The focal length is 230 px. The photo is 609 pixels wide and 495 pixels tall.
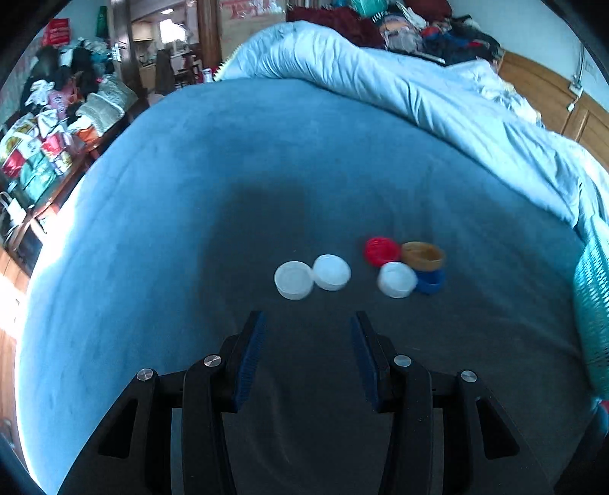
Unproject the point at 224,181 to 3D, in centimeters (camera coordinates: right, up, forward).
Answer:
(-10.0, 9.6, 27.0)

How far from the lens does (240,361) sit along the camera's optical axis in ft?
0.252

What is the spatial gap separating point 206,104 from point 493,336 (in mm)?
747

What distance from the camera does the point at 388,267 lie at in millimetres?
187

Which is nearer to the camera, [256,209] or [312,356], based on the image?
[312,356]

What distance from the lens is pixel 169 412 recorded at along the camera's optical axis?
62 millimetres

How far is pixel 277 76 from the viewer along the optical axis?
2.299 feet

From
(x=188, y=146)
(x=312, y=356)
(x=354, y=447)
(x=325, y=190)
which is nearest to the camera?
(x=354, y=447)

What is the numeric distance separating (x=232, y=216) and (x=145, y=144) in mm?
353

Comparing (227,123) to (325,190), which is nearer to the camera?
(325,190)

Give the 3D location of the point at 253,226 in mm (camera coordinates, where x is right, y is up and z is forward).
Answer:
(-50, 31, 224)

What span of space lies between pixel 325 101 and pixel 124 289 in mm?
606

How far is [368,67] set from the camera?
17.12 inches

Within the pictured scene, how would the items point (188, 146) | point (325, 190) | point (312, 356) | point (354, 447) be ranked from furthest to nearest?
1. point (188, 146)
2. point (325, 190)
3. point (312, 356)
4. point (354, 447)

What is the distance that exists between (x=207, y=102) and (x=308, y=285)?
62.9 cm

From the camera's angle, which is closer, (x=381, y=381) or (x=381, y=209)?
(x=381, y=381)

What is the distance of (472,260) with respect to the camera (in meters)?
0.207

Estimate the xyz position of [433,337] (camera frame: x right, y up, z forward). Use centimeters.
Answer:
(10.0, -6.2, 15.7)

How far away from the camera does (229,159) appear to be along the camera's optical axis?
0.996 feet

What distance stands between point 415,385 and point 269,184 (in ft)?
0.835

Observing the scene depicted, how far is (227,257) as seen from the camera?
0.658 ft

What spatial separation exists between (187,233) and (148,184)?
0.480 ft

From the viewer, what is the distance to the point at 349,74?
1.581 feet
